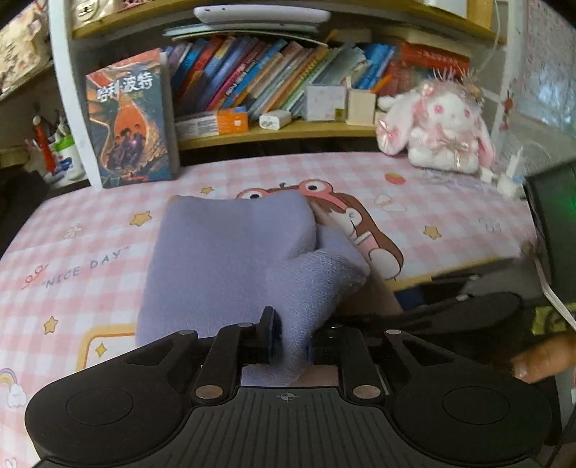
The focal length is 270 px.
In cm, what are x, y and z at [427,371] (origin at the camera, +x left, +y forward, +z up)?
(-3.9, 6.3, -3.5)

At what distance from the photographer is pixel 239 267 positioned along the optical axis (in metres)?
0.210

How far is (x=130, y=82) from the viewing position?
0.325m

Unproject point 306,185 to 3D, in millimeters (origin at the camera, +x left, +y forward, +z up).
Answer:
(-27, 395, 94)

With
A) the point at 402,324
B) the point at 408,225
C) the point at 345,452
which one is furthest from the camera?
the point at 408,225

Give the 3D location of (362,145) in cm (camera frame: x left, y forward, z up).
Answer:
(-15.0, 50.7, 21.0)

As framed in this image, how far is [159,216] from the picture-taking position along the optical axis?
1.148ft

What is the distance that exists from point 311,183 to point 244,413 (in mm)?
378

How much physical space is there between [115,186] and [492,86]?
34.36 inches

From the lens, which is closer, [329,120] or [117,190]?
[117,190]

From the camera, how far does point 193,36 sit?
35.5 centimetres

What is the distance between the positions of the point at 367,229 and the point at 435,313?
0.207 metres

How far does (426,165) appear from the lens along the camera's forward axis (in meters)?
0.431

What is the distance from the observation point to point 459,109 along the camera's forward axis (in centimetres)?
36.5

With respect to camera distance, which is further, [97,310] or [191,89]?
[191,89]

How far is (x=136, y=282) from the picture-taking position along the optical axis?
0.862 feet

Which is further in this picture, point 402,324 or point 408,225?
point 408,225

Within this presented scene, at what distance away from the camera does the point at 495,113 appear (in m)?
0.454

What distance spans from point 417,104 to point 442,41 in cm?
24.1

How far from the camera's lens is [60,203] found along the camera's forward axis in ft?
1.341

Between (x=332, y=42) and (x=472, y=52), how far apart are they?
0.375 m

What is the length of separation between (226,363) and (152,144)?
428 millimetres

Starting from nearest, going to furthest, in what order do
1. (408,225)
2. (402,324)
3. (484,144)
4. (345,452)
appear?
(345,452) → (402,324) → (408,225) → (484,144)
